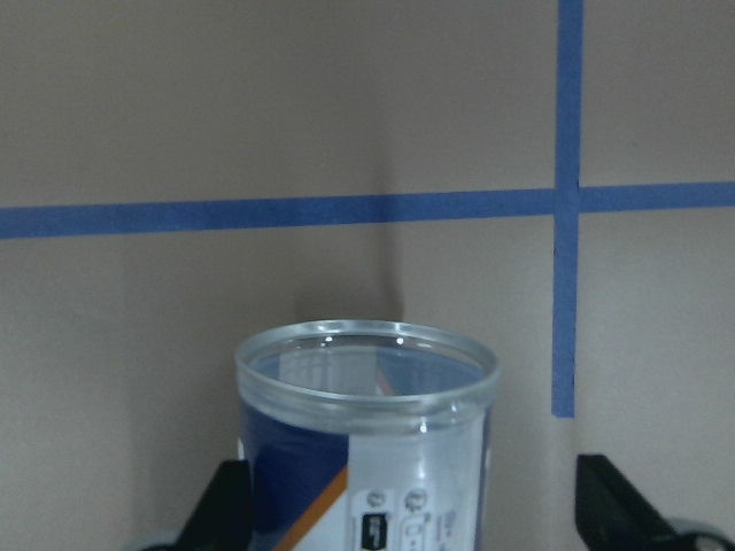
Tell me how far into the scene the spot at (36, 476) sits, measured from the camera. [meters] 0.188
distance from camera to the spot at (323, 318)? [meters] 0.197
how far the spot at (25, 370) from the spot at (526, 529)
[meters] 0.203
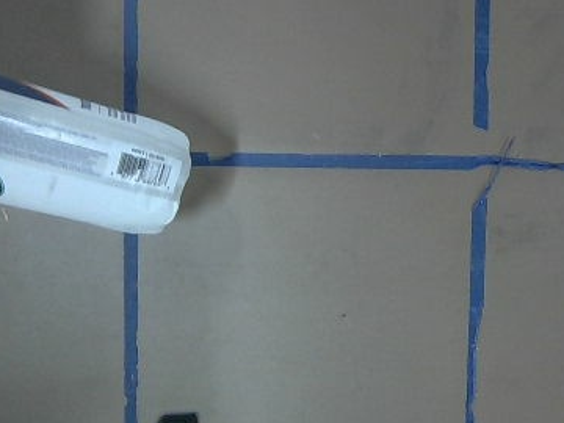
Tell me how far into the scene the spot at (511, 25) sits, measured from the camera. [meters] 0.475
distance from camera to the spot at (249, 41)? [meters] 0.503
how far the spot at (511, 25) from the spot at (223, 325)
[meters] 0.290
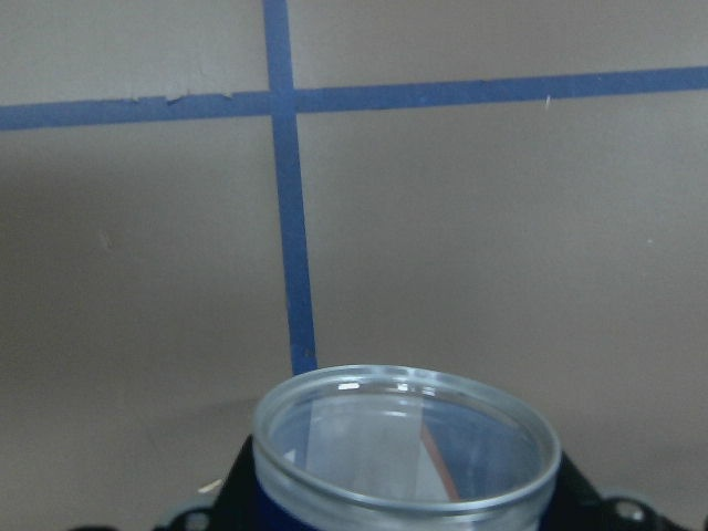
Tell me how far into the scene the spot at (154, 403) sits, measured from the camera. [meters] 0.203
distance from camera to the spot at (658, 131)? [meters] 0.220
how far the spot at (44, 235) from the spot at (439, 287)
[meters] 0.158
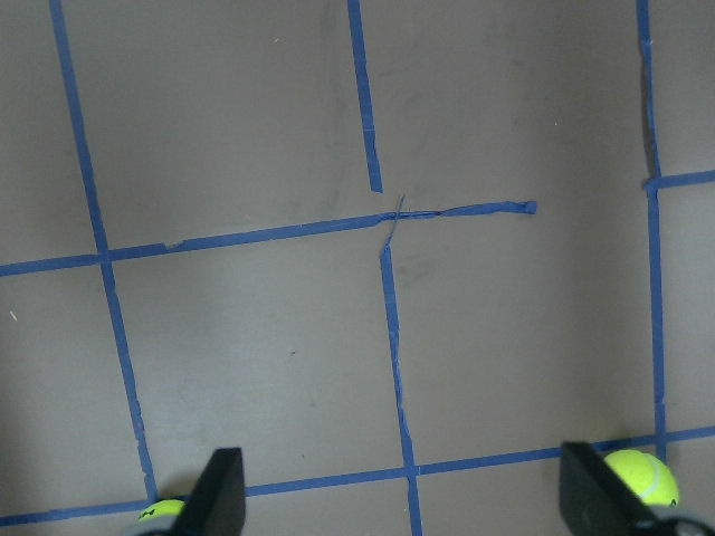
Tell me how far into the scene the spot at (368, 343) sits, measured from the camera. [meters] 0.469
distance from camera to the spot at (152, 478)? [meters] 0.486
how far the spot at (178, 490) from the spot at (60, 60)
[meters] 0.394
